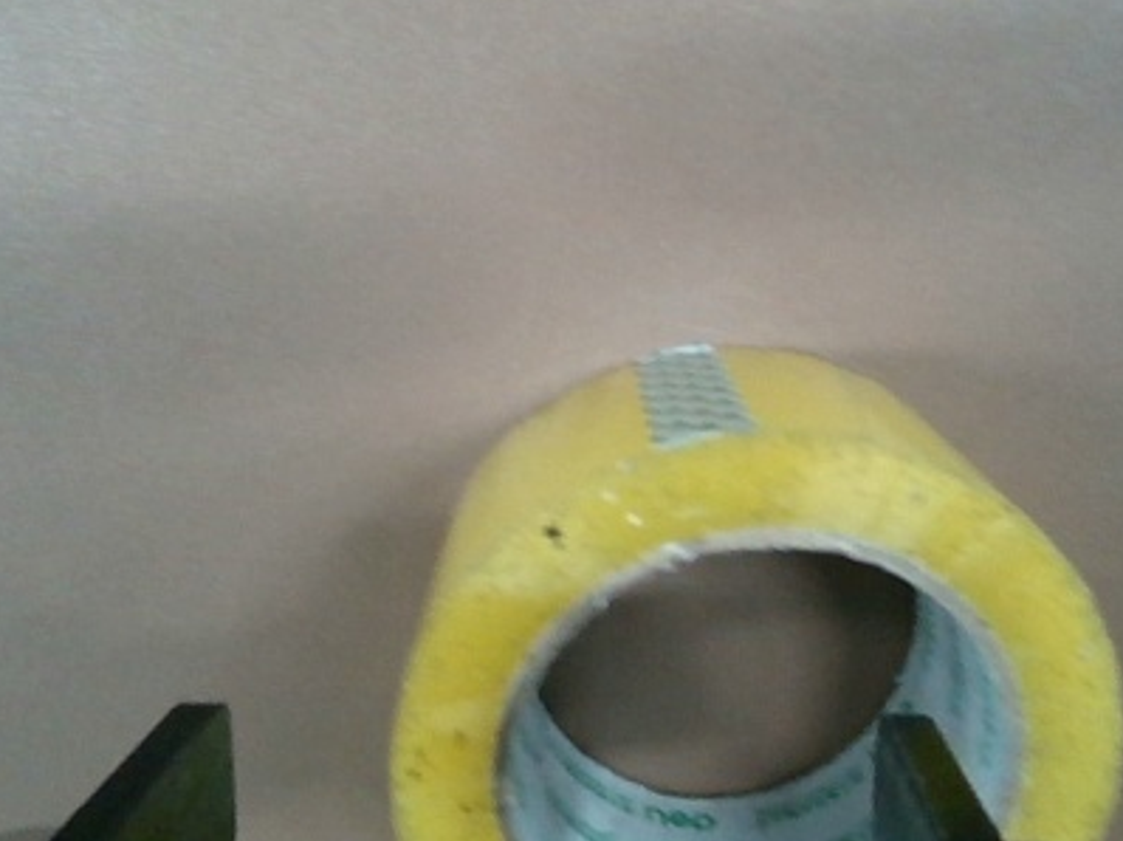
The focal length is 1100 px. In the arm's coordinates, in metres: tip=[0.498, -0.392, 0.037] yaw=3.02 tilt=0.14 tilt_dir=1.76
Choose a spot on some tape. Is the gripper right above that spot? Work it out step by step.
Tape: pixel (560, 548)
Where the gripper would land: (559, 640)
Gap right in the image ≈ 0.002 m
Gap up in the image ≈ 0.040 m
Image right, in the arm's axes = (cos(yaw), sin(yaw)) = (cos(3.02), sin(3.02)) = (-0.993, 0.121)
Image up, in the arm's axes = (-sin(yaw), cos(yaw)) = (-0.121, -0.993)
Move = gap right · image right + gap up · image up = 0.002 · (-0.993, 0.121) + 0.040 · (-0.121, -0.993) = (-0.007, -0.039) m
Goal = tip + move = (0.498, -0.392) + (-0.007, -0.039) = (0.491, -0.431) m
Distance to move = √((-0.007)² + (-0.039)²) = 0.040 m
Lined up (within 0.02 m)? 0.040 ≥ 0.02, so no
